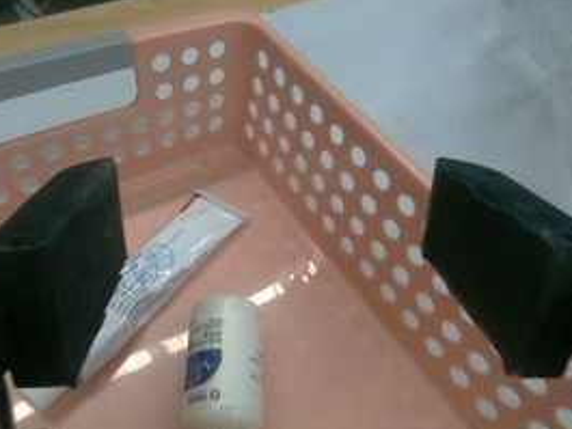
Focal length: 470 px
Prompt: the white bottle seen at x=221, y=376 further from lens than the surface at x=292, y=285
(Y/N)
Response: N.

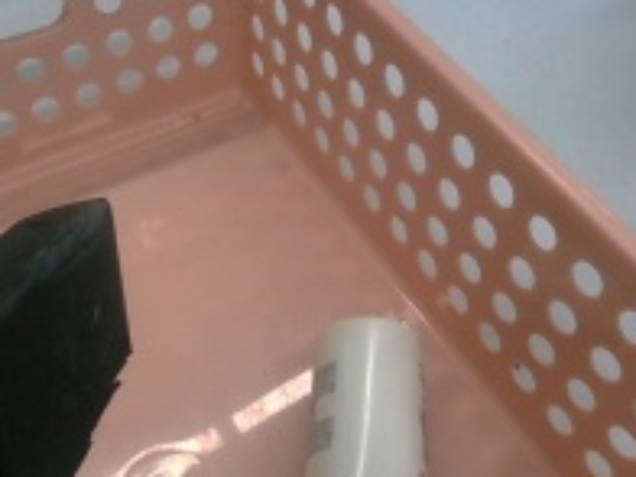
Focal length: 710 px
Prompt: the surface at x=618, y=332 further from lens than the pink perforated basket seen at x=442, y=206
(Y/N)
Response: N.

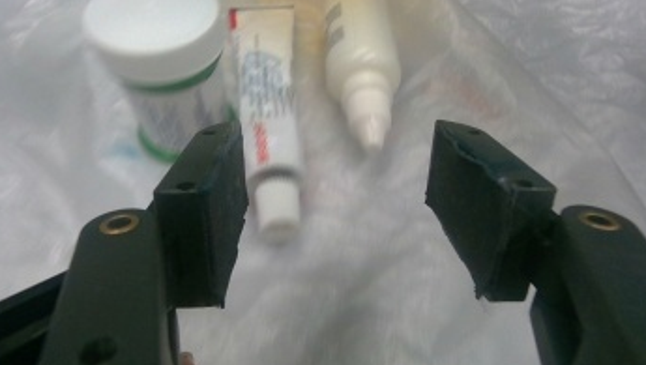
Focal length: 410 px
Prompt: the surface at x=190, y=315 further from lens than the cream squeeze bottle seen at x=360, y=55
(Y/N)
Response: N.

